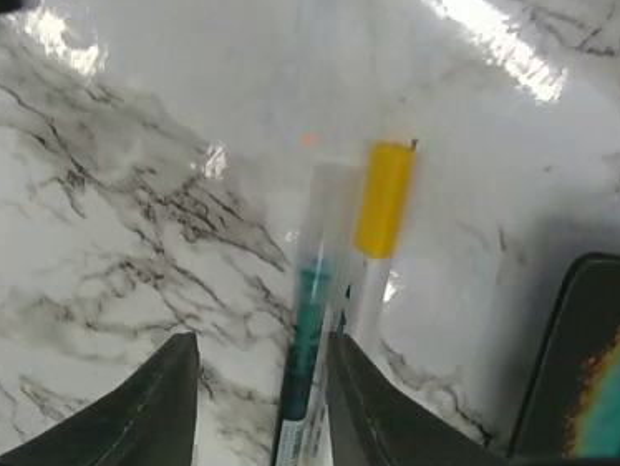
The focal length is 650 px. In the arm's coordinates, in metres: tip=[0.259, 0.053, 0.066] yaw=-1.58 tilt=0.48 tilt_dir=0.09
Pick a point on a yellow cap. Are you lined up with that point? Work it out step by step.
Yellow cap: at (382, 198)
Spot straight below the gripper: (275, 261)
Offset right in the picture ≈ 0.030 m
Offset up in the picture ≈ 0.023 m
Picture right, in the arm's axes = (cos(yaw), sin(yaw)) = (cos(-1.58), sin(-1.58)) = (-0.009, -1.000)
Picture up, in the arm's axes = (-sin(yaw), cos(yaw)) = (1.000, -0.009)
Move = offset right × picture right + offset up × picture up = 0.030 × (-0.009, -1.000) + 0.023 × (1.000, -0.009) = (0.023, -0.030) m
Goal = tip + move = (0.259, 0.053) + (0.023, -0.030) = (0.282, 0.023) m
Length of the move = √(0.023² + (-0.030)²) = 0.038 m
Lined up (within 0.02 m)? 0.038 ≥ 0.02, so no
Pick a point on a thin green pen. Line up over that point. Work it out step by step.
Thin green pen: at (300, 392)
Spot straight below the gripper: (275, 261)
Offset right in the picture ≈ 0.008 m
Offset up in the picture ≈ -0.041 m
Picture right, in the arm's axes = (cos(yaw), sin(yaw)) = (cos(-1.58), sin(-1.58)) = (-0.009, -1.000)
Picture up, in the arm's axes = (-sin(yaw), cos(yaw)) = (1.000, -0.009)
Move = offset right × picture right + offset up × picture up = 0.008 × (-0.009, -1.000) + (-0.041) × (1.000, -0.009) = (-0.041, -0.008) m
Goal = tip + move = (0.259, 0.053) + (-0.041, -0.008) = (0.218, 0.045) m
Length of the move = √((-0.041)² + (-0.008)²) = 0.042 m
Already lined up (within 0.02 m)? 0.042 ≥ 0.02, so no
